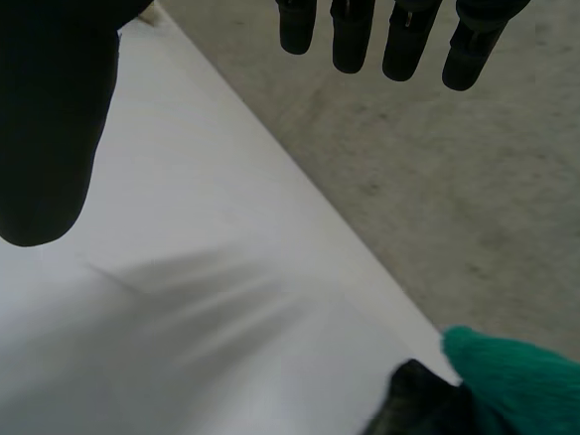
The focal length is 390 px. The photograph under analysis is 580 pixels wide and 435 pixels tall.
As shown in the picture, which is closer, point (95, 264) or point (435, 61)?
point (95, 264)

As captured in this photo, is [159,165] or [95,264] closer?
[95,264]

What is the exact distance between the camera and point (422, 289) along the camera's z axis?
648 mm

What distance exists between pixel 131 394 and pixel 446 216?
553 mm

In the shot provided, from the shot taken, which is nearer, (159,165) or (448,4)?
(159,165)

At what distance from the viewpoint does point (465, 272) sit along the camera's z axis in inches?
24.41

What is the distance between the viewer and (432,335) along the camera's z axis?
0.601m

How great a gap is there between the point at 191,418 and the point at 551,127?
60.2cm

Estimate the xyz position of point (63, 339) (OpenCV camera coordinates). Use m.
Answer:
(-0.107, 0.057, 0.181)

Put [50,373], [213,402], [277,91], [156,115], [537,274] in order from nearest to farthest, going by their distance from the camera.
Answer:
[50,373] < [213,402] < [156,115] < [537,274] < [277,91]

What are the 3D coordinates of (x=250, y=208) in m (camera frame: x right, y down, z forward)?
(-0.043, -0.011, 0.430)

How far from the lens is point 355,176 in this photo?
0.684 meters

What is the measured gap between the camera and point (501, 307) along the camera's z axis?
0.602 meters

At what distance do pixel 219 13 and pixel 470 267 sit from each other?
2.199 feet

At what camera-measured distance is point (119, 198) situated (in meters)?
0.280

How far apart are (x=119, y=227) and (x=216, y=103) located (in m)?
0.397

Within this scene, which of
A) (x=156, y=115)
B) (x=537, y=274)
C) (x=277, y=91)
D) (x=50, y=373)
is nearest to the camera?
(x=50, y=373)

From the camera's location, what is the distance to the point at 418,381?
1.117ft

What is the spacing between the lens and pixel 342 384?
0.323 meters

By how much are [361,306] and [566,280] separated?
323 mm

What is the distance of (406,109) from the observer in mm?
642

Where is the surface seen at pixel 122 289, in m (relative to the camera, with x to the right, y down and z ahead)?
(-0.098, 0.042, 0.226)

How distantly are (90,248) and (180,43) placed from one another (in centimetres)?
61.4
